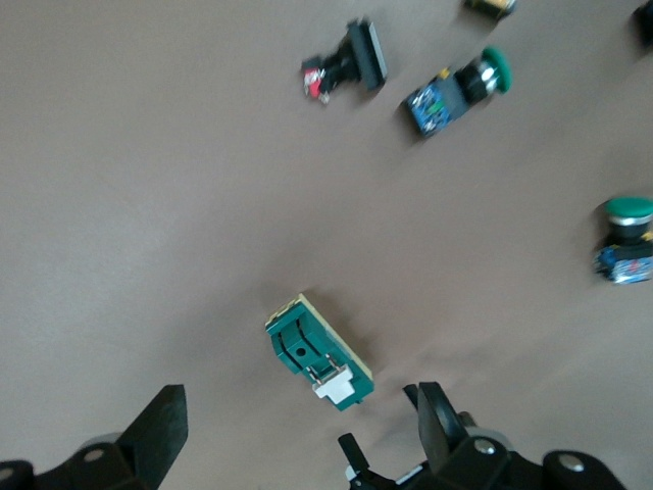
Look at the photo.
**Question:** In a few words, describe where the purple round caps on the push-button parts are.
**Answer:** The round caps are green, not purple.

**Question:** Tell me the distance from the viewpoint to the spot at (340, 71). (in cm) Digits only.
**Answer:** 30.4

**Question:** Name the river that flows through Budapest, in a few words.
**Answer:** The Danube

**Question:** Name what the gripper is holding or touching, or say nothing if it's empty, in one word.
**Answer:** Nothing

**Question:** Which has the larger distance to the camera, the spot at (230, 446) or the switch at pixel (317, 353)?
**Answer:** spot at (230, 446)

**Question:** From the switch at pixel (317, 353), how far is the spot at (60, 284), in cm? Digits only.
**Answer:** 25.5

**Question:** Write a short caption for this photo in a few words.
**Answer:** Gripper above scattered electrical parts

